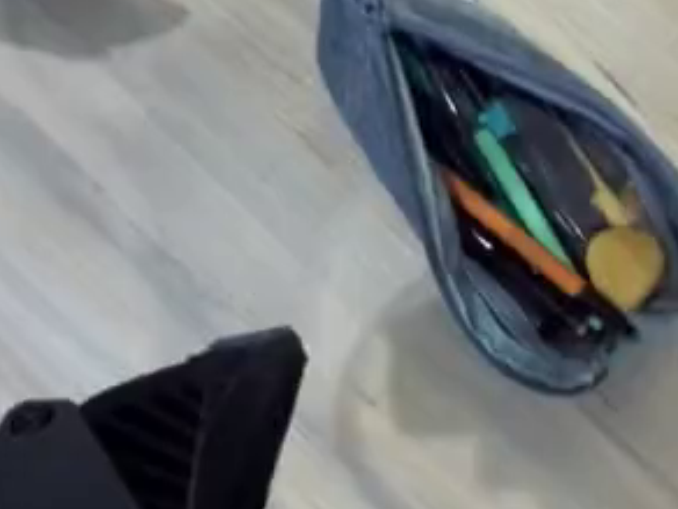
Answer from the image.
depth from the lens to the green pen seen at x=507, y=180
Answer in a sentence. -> In this image, the depth of the green pen seen at x=507, y=180 is roughly 0.403 m.
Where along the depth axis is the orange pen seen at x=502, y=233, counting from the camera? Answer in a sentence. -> The depth of the orange pen seen at x=502, y=233 is 0.402 m.
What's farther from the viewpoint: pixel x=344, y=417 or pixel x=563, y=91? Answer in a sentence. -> Checking pixel x=344, y=417 against pixel x=563, y=91, the farther from the camera turns out to be pixel x=344, y=417.
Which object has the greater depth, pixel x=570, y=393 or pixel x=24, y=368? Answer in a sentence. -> Of pixel x=570, y=393 and pixel x=24, y=368, the more remote from the camera is pixel x=24, y=368.
